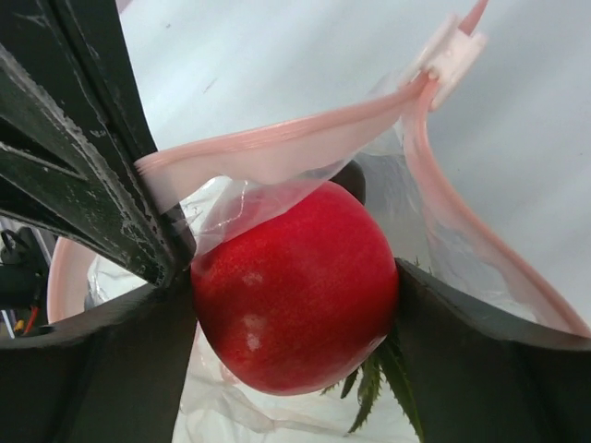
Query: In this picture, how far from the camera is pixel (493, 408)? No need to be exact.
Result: 72 millimeters
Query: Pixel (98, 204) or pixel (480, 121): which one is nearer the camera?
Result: pixel (98, 204)
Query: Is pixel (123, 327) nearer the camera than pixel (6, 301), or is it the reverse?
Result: pixel (123, 327)
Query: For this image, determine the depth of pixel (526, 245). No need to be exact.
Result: 312 millimeters
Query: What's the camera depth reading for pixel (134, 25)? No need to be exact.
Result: 564 millimeters
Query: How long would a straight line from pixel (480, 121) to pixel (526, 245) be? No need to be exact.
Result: 124 millimeters
